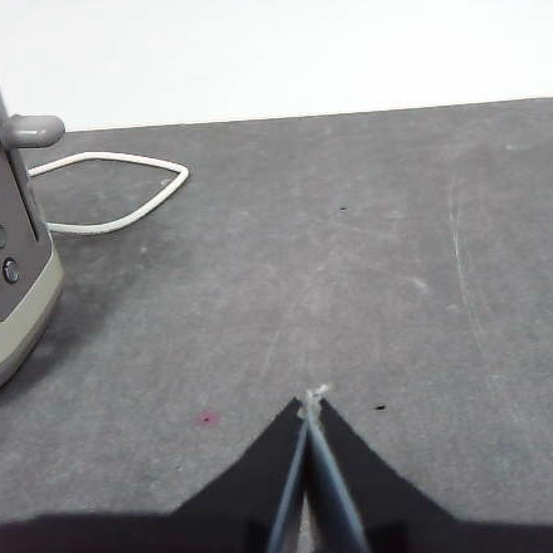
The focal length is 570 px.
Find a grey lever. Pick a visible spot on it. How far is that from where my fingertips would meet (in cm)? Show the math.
Where the fingertips would meet: pixel (317, 409), depth ≈ 13.4 cm
Grey lever: pixel (21, 131), depth ≈ 29.4 cm
Forward = object depth − fingertip depth = 29.4 − 13.4 = 16.0 cm
Right of the fingertips ≈ -15.2 cm
Down from the fingertips ≈ -11.3 cm
Total distance = √(forward² + right² + down²) = √(16.0² + (-15.2)² + (-11.3)²) = 24.8 cm
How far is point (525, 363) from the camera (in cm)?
31.6
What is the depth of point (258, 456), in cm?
9.7
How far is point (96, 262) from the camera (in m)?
0.435
